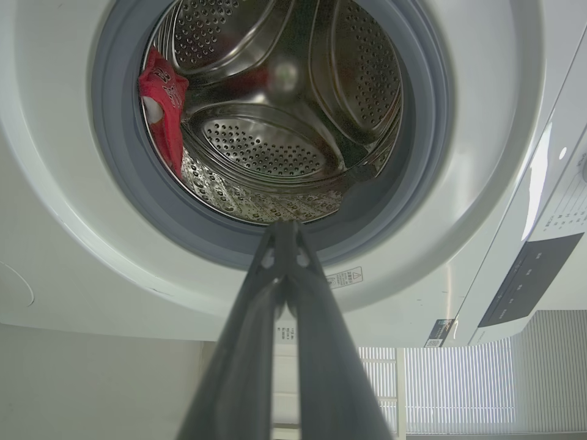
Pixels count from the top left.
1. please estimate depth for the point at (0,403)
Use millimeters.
Estimated at 492 millimeters.
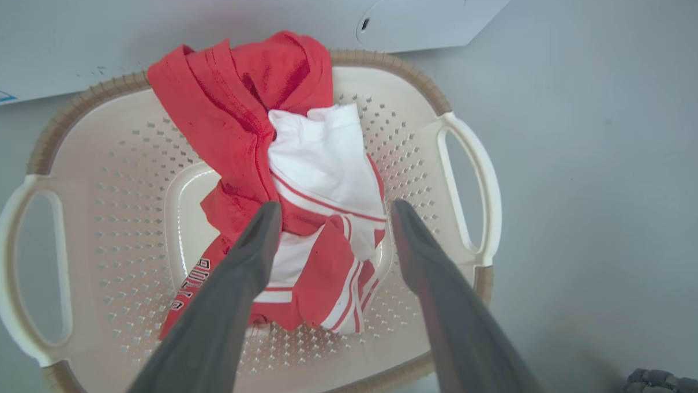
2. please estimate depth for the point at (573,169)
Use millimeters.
Estimated at 417 millimeters.
